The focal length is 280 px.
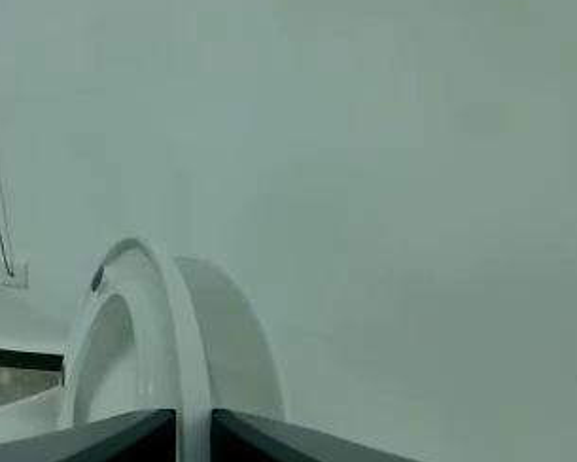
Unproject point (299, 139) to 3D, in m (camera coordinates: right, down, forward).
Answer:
(0.025, -0.175, 0.559)

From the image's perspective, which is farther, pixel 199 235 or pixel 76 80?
pixel 199 235

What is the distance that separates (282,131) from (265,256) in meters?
0.265

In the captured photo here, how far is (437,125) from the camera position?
13.61 inches

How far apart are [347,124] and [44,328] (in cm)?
95.5

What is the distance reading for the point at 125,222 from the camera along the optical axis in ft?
2.222

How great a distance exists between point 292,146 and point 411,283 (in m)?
0.353

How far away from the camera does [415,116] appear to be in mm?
372

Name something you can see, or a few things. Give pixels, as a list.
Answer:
- upright seat ring [146,351]

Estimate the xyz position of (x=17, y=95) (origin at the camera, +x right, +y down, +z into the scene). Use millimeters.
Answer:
(-577, -348, 444)

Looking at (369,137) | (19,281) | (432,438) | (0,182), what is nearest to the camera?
(432,438)

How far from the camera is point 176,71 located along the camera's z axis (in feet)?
2.067

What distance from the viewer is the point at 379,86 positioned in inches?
16.70

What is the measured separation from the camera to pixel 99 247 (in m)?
0.655

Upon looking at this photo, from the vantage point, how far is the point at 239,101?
0.740 metres

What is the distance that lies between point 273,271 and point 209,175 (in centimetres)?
36.3

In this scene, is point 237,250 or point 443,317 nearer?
point 443,317

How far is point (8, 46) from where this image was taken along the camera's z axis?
15.55 inches
